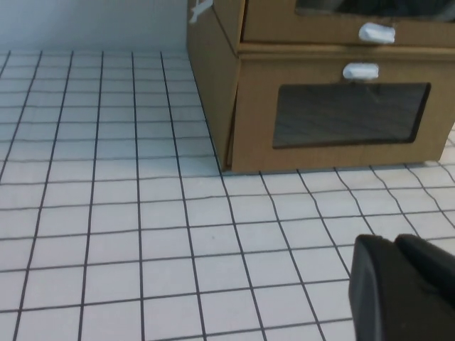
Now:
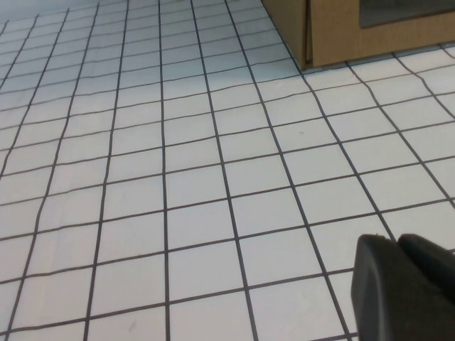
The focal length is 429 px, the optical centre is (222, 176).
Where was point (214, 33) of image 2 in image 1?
[150, 113]
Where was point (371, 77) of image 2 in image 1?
[276, 190]
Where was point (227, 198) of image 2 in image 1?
[140, 299]
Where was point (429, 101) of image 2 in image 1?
[317, 223]
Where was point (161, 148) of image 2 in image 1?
[85, 235]
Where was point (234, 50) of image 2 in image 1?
[166, 137]
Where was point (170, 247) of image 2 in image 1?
out of view
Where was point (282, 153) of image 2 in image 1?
[194, 257]
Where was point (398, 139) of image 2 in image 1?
[288, 257]
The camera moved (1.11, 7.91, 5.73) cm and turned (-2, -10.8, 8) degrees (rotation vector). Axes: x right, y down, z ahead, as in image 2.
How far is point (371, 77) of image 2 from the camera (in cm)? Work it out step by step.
In image 1: (276, 190)
Lens distortion: small
Without the rotation = (276, 190) rotated by (2, 10.8, -8) degrees = (361, 162)
Disparity in y = 162 - 77 = 85 px
Pixels from centre = 162 - 176 = -14 px
Depth = (focal length * move down - pixels from centre * move ahead) / disparity = (429 * 7.91 - (-14) * 5.73) / 85 = (3393.39 - (-80.22)) / 85 = 3473.61 / 85 = 40.9 cm
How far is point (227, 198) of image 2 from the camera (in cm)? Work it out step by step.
In image 1: (140, 299)
Lens distortion: small
Without the rotation = (140, 299) rotated by (2, 10.8, -8) degrees = (238, 286)
Disparity in y = 286 - 198 = 88 px
Pixels from centre = 286 - 176 = 110 px
Depth = (focal length * move down - pixels from centre * move ahead) / disparity = (429 * 7.91 - 110 * 5.73) / 88 = (3393.39 - 630.3) / 88 = 2763.09 / 88 = 31.4 cm
